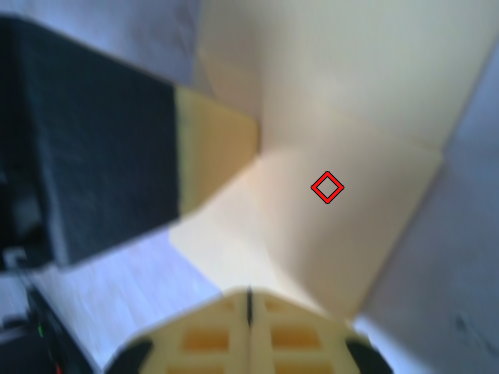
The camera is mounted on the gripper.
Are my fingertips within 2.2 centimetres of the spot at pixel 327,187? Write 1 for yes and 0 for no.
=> 0
